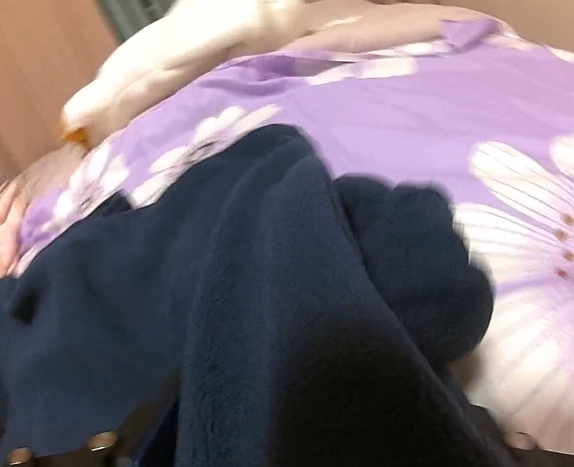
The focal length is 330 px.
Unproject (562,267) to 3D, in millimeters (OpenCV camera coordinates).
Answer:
(122, 10, 109)

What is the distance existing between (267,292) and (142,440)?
5.3cm

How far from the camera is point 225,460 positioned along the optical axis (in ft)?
0.20

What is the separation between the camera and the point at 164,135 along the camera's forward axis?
1.670 feet

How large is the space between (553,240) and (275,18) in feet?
1.83

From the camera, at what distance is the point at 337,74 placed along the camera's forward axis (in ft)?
1.42

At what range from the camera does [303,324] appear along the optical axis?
3.14 inches

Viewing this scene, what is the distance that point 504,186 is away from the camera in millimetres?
154

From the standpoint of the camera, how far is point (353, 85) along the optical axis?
378 mm

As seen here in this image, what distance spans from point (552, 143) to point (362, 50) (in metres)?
0.36

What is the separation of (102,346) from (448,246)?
0.15m

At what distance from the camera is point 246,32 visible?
19.16 inches

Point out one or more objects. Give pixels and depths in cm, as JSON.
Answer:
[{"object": "bedspread", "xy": [424, 104], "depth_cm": 27.7}]

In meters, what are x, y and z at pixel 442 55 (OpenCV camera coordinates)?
(0.203, -0.255, 0.375)

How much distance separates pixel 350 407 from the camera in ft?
0.21

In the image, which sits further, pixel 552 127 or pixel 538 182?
pixel 552 127

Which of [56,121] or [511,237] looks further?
[56,121]

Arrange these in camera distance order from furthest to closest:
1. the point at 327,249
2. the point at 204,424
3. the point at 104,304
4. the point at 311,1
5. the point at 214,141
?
the point at 311,1 → the point at 214,141 → the point at 104,304 → the point at 327,249 → the point at 204,424
